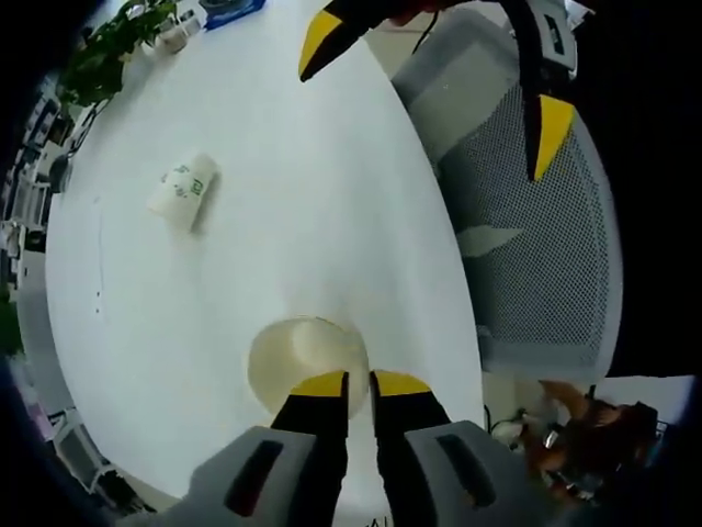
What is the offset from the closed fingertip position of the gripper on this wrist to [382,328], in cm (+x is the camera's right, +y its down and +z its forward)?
(3.0, 2.0, 11.7)

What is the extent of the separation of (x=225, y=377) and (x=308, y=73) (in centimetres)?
31.4

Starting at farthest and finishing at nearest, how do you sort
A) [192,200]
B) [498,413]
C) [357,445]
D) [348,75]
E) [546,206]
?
[498,413]
[348,75]
[357,445]
[192,200]
[546,206]

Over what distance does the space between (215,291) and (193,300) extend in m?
0.038

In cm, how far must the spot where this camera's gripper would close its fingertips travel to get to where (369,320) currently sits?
11.9

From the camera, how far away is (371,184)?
0.251 m

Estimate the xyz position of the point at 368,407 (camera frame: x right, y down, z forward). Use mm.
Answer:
(13, 169, 234)

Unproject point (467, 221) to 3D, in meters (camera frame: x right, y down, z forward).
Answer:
(0.135, -0.051, 0.257)

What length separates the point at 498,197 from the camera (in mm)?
213

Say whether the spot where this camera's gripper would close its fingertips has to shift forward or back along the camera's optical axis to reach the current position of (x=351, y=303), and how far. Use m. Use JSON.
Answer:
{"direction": "forward", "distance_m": 0.117}

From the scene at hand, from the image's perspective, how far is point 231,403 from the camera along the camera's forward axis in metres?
0.225

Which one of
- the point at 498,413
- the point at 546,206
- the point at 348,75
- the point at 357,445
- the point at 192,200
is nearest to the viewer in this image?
the point at 546,206

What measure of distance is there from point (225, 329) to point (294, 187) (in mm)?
184

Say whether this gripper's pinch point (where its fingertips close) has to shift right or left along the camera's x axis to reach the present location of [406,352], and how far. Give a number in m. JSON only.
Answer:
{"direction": "right", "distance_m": 0.058}

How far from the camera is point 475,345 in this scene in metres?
0.246

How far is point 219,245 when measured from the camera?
23.8 centimetres

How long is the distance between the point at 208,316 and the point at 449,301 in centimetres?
28.2

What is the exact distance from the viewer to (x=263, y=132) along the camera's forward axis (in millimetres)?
249

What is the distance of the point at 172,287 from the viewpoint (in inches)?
9.09

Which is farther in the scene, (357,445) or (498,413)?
(498,413)

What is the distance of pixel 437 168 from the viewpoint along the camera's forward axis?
0.283m

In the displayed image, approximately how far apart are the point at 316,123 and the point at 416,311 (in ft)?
0.840

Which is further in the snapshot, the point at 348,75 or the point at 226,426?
the point at 348,75

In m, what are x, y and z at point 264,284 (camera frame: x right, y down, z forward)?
(-0.100, 0.024, 0.238)

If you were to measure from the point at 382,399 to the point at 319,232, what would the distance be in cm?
19.4

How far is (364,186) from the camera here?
250 mm
